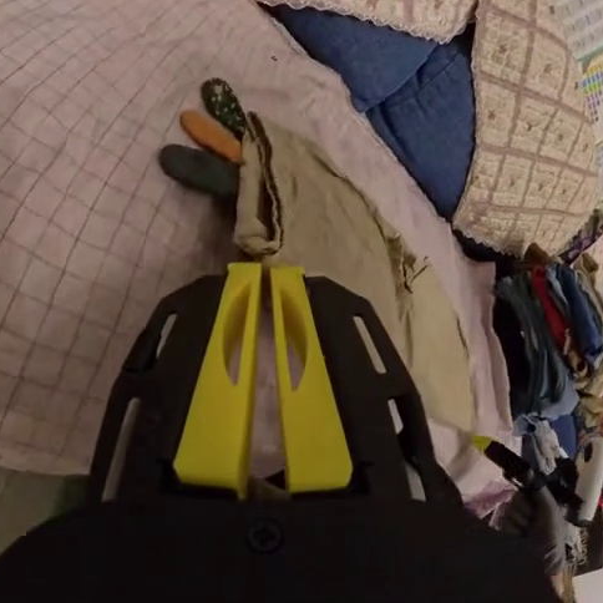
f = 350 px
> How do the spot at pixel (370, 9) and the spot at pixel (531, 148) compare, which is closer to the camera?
the spot at pixel (370, 9)
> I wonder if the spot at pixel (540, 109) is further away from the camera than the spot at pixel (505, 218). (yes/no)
no
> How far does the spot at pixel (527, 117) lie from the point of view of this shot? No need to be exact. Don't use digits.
ninety-six centimetres
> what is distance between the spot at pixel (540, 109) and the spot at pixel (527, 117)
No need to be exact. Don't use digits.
seven centimetres
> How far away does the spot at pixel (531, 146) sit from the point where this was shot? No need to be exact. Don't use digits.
one hundred three centimetres
